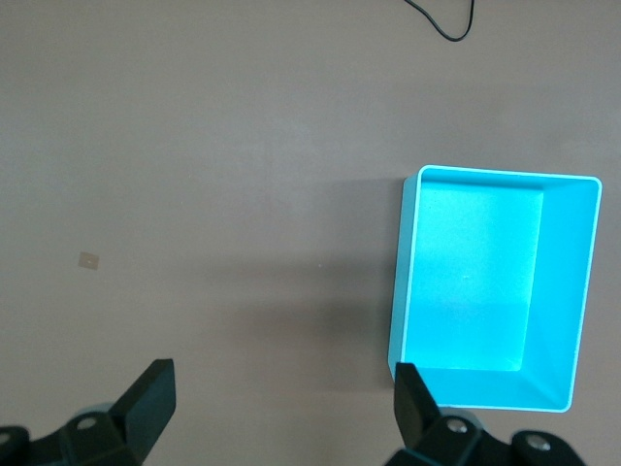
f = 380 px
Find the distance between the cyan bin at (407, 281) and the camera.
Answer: 0.500m
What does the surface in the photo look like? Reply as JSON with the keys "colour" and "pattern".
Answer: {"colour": "greyish beige", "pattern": "plain"}
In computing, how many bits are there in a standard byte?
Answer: Eight bits
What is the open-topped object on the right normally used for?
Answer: Holding or storing things
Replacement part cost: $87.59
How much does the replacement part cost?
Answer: The replacement part costs $87.59.
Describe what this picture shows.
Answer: A bright blue open container sits empty on a plain greyish surface, with two black gripper fingers at the bottom edge and a bit of dark cable at the top.
